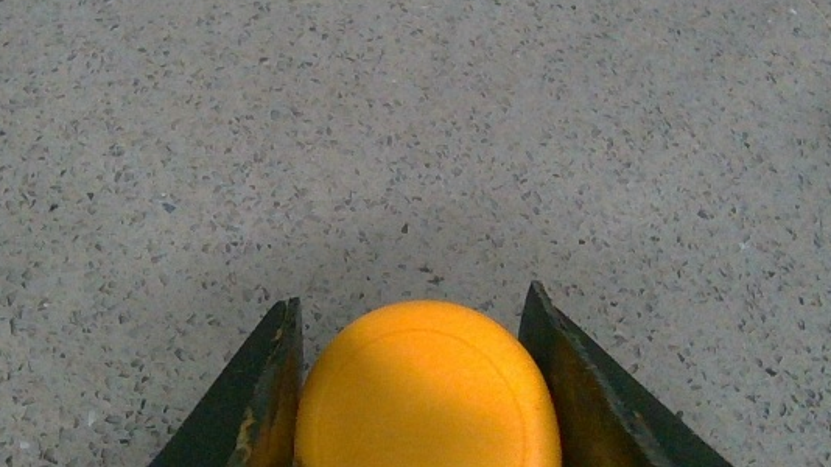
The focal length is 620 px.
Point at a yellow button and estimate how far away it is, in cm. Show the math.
Position in the image: (430, 438)
Opposite edges: (298, 424), (556, 424)
Apparent size = 556 - 298 = 258 px
Real size ~ 3.3 cm
Depth = focal length * real size / apparent size = 620 * 3.3 / 258 = 7.9 cm
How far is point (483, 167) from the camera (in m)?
0.198
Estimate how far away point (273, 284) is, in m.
0.171
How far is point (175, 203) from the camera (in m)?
0.182
